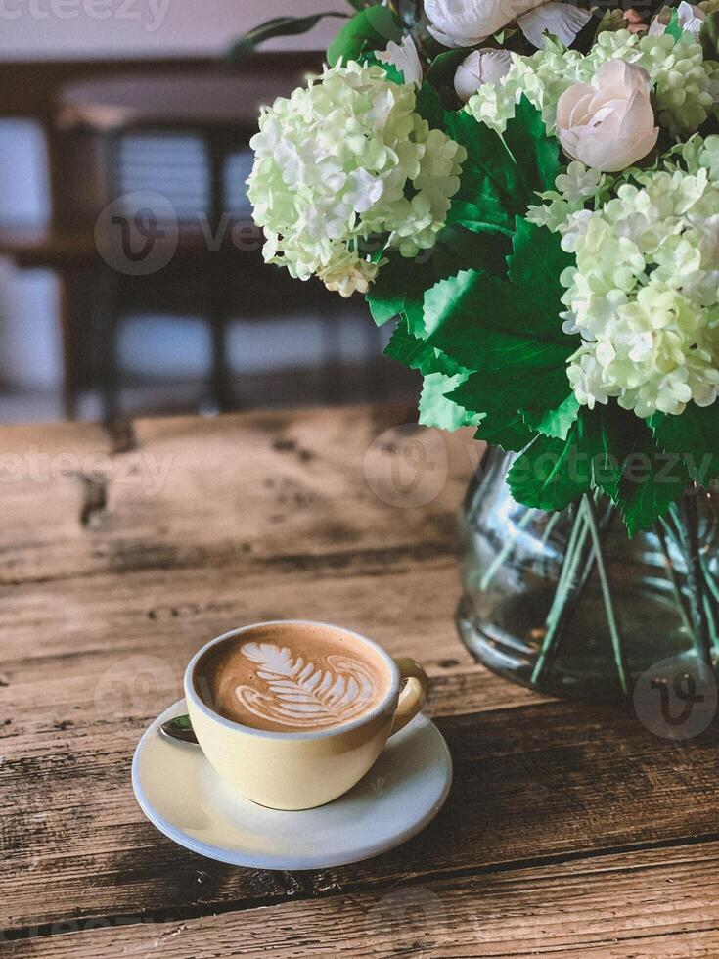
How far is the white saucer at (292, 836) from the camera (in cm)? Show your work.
Endpoints: (131, 780), (447, 798)
Physical size ≈ 18.2 cm
Size in pixels = √((447 - 131)² + (798 - 780)²) = 317 px
Focal length ≈ 980 px
Distance = focal length × physical size / size in pixels = 980 × 18.2 / 317 = 56.3 cm
